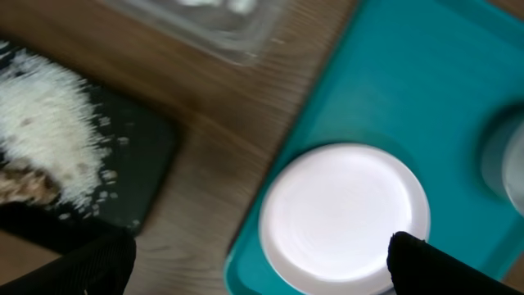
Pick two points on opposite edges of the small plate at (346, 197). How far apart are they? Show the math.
Actual size: about 19.5 cm
Edges: (260, 219), (429, 219)
Apparent size = 429 - 260 = 169 px
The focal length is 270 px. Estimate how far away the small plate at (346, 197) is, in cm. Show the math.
Depth = focal length * actual size / apparent size = 270 * 19.5 / 169 = 31.2 cm
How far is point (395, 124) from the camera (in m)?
0.294
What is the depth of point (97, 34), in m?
0.277
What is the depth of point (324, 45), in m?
0.281
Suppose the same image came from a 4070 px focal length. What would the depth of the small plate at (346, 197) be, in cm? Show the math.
Depth = focal length * actual size / apparent size = 4070 * 19.5 / 169 = 469.6 cm
